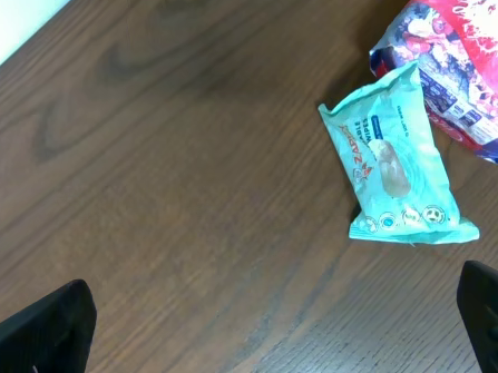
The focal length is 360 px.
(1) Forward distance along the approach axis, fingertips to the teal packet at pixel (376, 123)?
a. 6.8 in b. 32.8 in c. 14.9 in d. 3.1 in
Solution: a. 6.8 in
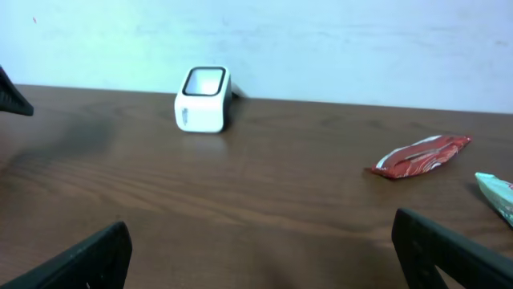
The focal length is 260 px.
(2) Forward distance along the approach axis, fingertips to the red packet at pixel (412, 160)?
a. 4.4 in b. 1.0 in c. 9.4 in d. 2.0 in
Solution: c. 9.4 in
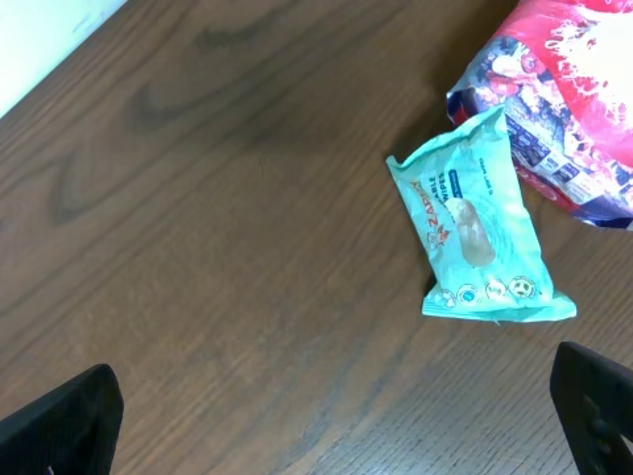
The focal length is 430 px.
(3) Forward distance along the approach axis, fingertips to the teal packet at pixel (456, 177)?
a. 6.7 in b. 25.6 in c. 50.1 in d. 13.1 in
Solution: a. 6.7 in
